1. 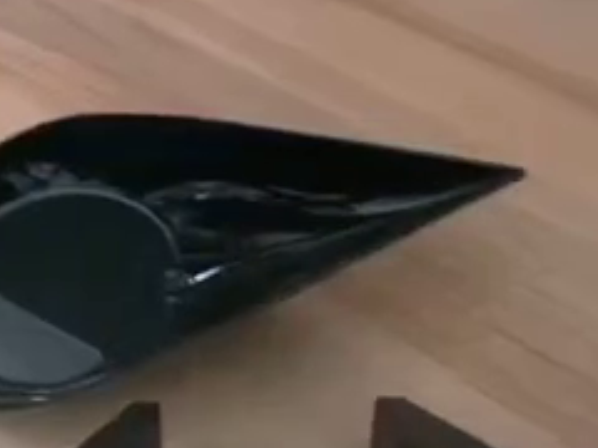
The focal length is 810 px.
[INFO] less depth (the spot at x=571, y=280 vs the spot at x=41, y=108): the spot at x=571, y=280
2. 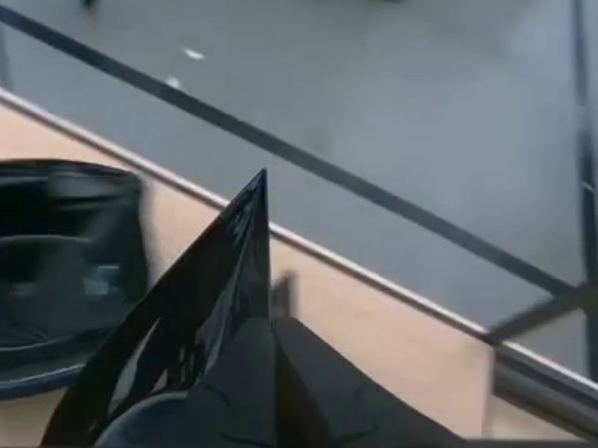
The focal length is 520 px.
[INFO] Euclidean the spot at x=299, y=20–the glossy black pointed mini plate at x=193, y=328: 85 inches
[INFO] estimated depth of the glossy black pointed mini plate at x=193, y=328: 4 inches
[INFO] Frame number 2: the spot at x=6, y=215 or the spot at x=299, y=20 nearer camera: the spot at x=6, y=215
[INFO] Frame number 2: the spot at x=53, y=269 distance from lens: 7 inches
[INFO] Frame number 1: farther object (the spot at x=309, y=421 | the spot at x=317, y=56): the spot at x=317, y=56
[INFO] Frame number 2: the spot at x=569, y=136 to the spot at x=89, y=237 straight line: 100 inches
